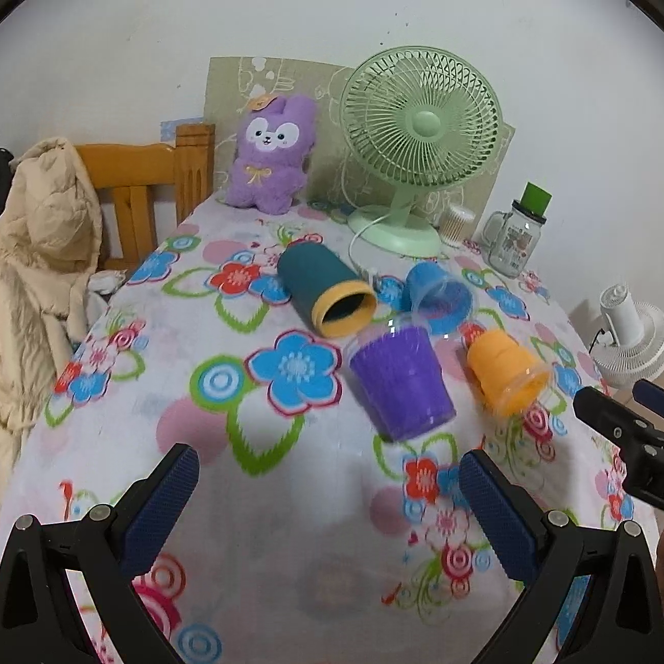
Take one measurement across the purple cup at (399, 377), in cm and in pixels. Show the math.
Physical size ≈ 7.4 cm
Edge pixels: (382, 335), (422, 434)
Size in the image = √((422 − 382)² + (434 − 335)²) = 107 px
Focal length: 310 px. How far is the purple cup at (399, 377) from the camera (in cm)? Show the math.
Depth = focal length × physical size ÷ size in the image = 310 × 7.4 ÷ 107 = 21.4 cm
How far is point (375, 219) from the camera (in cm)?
48.0
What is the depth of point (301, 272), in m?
0.303
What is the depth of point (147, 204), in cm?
53.3
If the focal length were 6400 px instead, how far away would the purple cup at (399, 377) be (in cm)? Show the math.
Depth = focal length × physical size ÷ size in the image = 6400 × 7.4 ÷ 107 = 442.6 cm
